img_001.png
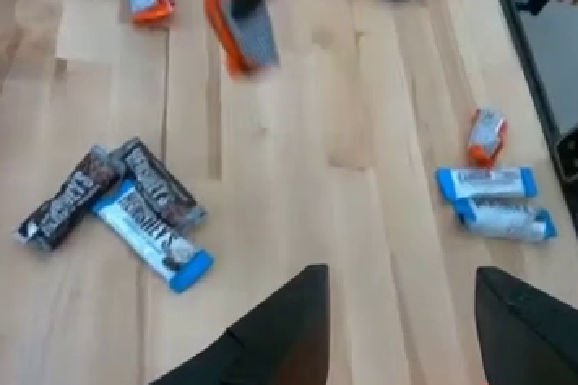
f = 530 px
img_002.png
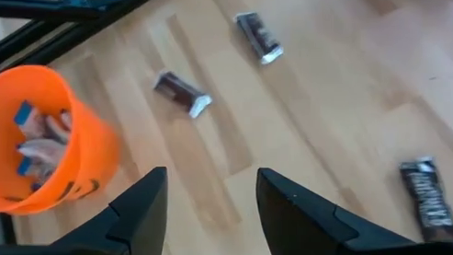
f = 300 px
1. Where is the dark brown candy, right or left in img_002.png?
Right.
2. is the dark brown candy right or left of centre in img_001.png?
Left.
